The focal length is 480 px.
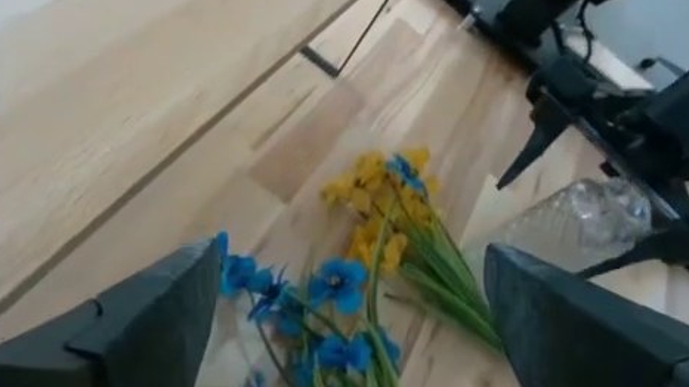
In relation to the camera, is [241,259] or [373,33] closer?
[241,259]

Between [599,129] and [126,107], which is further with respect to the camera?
[599,129]

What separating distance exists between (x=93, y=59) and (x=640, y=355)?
0.18m

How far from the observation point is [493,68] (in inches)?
22.50

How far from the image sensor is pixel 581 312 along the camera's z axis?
77mm

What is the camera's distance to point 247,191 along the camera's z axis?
0.35 m

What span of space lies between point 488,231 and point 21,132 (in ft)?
1.23

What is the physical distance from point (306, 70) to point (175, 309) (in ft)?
1.24

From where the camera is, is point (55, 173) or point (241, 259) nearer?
point (55, 173)

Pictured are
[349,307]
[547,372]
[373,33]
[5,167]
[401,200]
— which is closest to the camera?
[547,372]

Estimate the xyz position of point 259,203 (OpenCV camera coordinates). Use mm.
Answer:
(-62, 7, 346)

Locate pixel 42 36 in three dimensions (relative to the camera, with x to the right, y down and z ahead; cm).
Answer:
(-10.8, -5.6, 16.3)

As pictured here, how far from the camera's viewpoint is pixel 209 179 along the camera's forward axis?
33.7 centimetres

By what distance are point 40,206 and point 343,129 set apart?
11.81 inches

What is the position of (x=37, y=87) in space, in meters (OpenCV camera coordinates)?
(-0.103, -0.036, 0.154)

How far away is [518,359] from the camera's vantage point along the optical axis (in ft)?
0.32

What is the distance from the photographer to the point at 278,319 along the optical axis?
12.08 inches

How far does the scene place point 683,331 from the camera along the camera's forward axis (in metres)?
0.07

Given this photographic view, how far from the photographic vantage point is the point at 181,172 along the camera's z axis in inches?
12.97

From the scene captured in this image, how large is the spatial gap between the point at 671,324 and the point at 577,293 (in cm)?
1.3

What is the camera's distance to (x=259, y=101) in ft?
1.28

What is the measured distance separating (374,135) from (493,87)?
19.7cm

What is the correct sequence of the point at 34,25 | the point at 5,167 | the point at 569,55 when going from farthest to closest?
the point at 569,55 → the point at 34,25 → the point at 5,167
